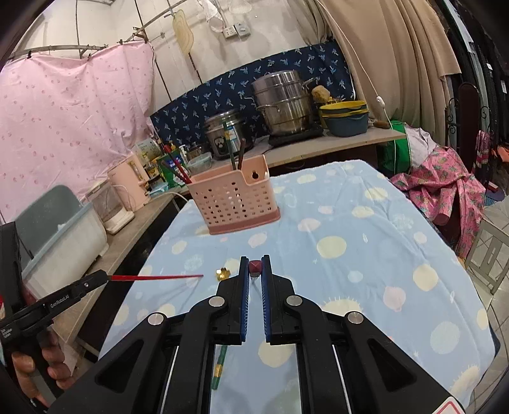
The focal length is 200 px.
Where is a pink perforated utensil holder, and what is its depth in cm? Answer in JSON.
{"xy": [232, 200], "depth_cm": 44.0}
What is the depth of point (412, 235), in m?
0.271
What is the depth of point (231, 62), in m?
1.086
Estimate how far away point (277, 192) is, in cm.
58.2
